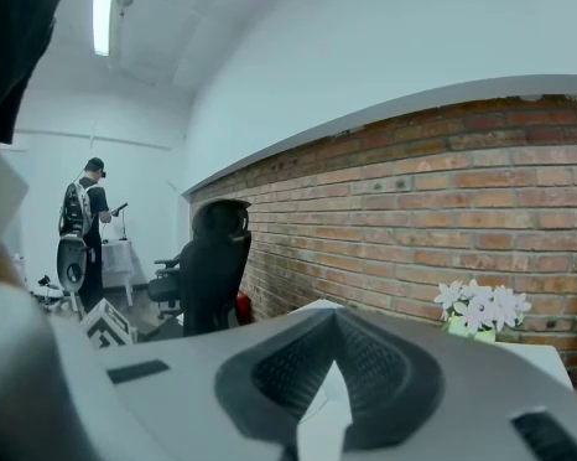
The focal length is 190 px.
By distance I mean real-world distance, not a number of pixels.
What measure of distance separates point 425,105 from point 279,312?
3.920 ft

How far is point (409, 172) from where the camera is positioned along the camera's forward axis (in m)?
0.50

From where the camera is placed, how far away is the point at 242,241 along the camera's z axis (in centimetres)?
92.4

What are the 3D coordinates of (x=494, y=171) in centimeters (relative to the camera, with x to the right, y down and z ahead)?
(55.1, -15.4, 30.1)

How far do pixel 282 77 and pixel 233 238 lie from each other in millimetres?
836

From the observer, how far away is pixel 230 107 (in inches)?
52.22

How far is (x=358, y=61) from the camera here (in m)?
0.47

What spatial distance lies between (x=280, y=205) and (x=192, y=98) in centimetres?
349.5

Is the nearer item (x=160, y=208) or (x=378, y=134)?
(x=378, y=134)

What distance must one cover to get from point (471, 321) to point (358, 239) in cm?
45.7

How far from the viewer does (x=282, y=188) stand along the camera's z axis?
3.330 feet

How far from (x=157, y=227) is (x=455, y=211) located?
11.688 ft

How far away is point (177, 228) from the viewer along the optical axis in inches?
117.54

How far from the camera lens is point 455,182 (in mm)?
395

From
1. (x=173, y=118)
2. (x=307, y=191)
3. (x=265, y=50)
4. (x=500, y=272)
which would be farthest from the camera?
(x=173, y=118)

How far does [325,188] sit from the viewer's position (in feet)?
2.57

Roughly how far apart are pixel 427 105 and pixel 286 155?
73.4 cm

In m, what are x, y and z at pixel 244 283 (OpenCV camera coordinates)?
(-0.335, 0.394, 1.416)

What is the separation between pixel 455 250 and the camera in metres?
0.41

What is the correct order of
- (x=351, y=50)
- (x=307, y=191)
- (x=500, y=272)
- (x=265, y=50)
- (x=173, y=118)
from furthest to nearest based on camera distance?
(x=173, y=118)
(x=265, y=50)
(x=307, y=191)
(x=351, y=50)
(x=500, y=272)

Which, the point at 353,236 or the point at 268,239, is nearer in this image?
the point at 353,236

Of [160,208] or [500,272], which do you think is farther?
[160,208]

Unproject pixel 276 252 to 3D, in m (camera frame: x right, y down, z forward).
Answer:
(-0.067, 0.122, 1.069)
